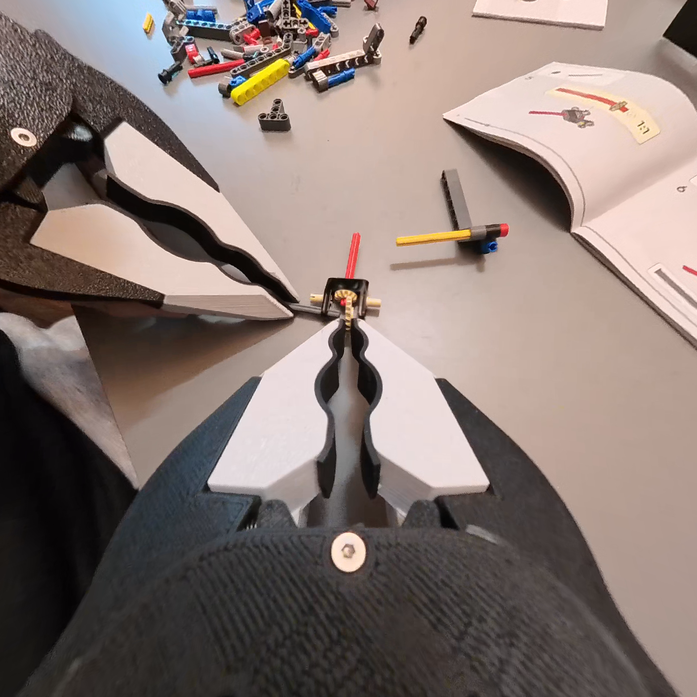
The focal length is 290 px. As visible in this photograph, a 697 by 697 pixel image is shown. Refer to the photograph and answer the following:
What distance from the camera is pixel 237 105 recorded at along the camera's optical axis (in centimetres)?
23.3

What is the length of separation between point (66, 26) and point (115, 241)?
372 millimetres

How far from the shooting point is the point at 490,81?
0.225m

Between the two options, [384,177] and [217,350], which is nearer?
[217,350]

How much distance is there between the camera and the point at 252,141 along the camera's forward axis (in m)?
0.219

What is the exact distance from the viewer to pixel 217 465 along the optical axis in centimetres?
6.8

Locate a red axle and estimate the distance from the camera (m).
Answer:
[353, 254], 0.174 m

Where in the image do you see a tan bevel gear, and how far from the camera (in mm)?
(349, 307), 153 mm

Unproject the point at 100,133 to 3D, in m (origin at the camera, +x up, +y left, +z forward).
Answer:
(0.083, 0.096, 0.113)

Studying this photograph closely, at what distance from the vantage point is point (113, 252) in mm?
111

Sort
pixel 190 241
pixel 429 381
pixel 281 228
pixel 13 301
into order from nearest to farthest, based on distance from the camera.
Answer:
pixel 429 381 < pixel 13 301 < pixel 190 241 < pixel 281 228

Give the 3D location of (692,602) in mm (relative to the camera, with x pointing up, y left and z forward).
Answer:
(-101, -138, 117)

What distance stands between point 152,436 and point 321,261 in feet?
0.442

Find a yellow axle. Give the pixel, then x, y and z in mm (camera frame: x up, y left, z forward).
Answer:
[433,238], at (60, -47, 160)

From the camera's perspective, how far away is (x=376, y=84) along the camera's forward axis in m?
0.232

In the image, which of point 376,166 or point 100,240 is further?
point 376,166

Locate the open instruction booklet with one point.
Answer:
[603,158]

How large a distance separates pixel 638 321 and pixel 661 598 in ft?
0.408

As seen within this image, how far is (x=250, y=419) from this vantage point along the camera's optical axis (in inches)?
3.12

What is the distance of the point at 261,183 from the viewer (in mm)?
205

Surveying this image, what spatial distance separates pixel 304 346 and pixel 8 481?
0.152 meters
